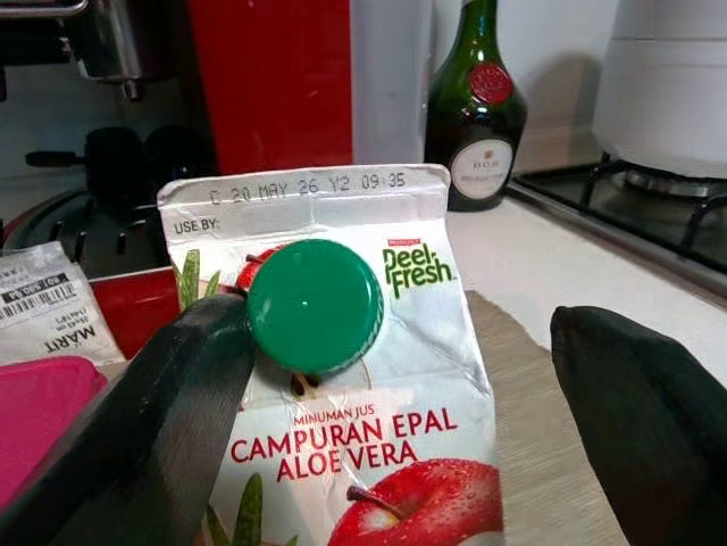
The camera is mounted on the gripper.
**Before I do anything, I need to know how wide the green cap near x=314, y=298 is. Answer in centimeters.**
2.6 centimeters

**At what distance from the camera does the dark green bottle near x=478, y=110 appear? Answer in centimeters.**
38.4 centimeters

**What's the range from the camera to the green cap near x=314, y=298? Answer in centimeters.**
9.2 centimeters

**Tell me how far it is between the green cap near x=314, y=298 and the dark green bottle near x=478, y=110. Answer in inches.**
13.4 inches

